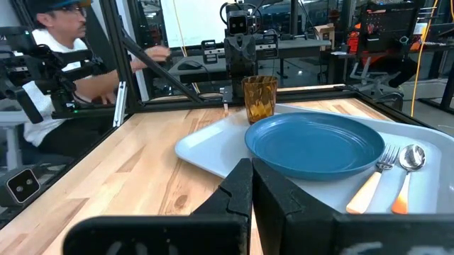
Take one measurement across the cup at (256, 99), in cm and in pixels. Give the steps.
True span ≈ 7.6 cm
Opposite edges: (244, 101), (275, 97)
Apparent span = √((275 − 244)² + (101 − 97)²) = 31 px
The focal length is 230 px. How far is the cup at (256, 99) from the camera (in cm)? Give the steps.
Depth = focal length × true span ÷ apparent span = 230 × 7.6 ÷ 31 = 56.4 cm
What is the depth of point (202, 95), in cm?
84.4
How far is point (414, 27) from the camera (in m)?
1.973
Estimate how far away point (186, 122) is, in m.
0.646
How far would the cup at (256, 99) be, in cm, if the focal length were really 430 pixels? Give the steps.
Depth = focal length × true span ÷ apparent span = 430 × 7.6 ÷ 31 = 105.4 cm
